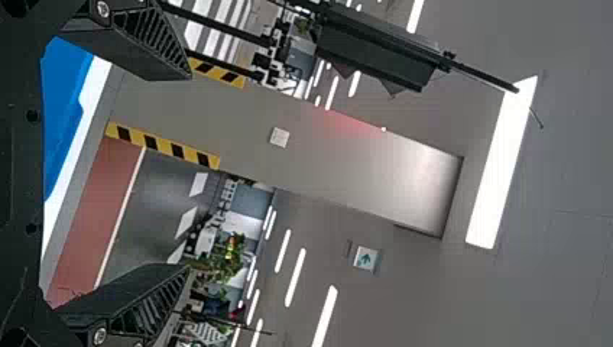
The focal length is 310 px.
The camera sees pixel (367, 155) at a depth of 245 cm.
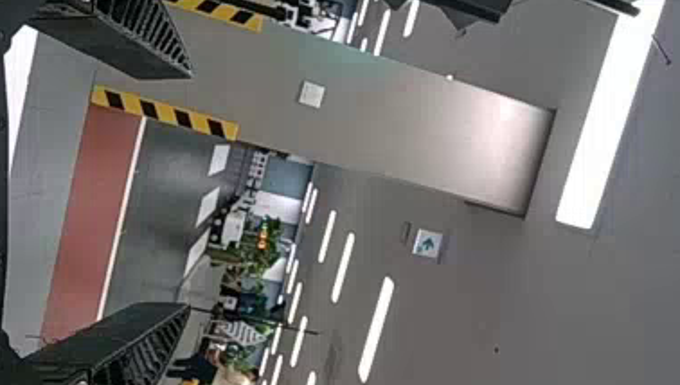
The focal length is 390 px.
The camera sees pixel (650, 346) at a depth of 159 cm.
